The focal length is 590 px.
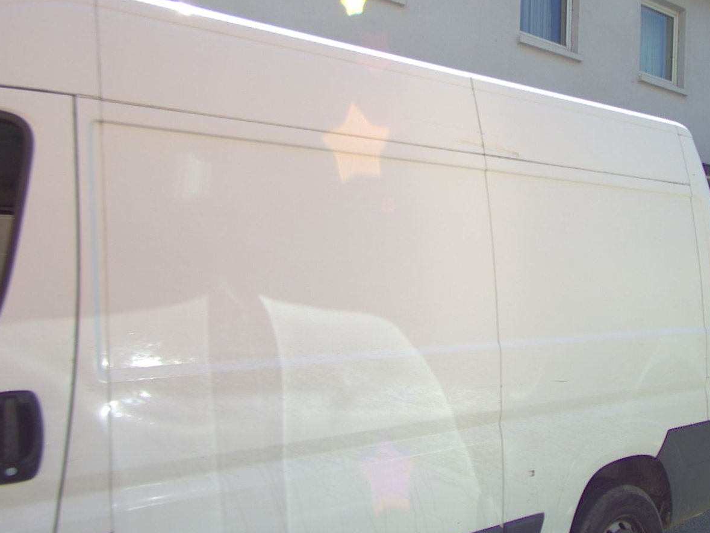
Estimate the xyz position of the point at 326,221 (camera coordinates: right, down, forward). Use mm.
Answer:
(-93, -144, 2025)

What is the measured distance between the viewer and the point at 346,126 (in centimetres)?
213

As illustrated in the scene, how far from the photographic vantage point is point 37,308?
186 cm

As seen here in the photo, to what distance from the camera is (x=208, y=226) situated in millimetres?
1829

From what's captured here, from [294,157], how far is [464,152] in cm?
73

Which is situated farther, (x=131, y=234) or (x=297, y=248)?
(x=131, y=234)

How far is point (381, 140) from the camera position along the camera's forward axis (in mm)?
2179

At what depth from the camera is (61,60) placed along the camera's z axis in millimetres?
1889

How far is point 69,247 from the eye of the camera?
6.96 ft

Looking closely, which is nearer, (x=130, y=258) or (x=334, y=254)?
(x=334, y=254)

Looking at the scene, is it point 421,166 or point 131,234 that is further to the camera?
point 131,234

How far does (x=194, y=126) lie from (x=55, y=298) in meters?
0.67

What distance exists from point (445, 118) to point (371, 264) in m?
0.68

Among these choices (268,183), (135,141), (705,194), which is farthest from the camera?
(705,194)

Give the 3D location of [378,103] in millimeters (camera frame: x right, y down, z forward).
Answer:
(91, -577, 2219)

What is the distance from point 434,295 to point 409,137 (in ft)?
1.89

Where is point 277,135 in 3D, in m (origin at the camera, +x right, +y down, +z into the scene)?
(-0.25, -0.41, 2.01)

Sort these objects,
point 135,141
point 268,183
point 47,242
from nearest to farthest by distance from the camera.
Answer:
point 135,141, point 268,183, point 47,242

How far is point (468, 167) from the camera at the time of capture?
7.72 feet

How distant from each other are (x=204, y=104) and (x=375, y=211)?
25.8 inches

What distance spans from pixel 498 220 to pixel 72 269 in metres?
1.57

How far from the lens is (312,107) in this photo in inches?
81.5

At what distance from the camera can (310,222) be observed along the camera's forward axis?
2012 mm
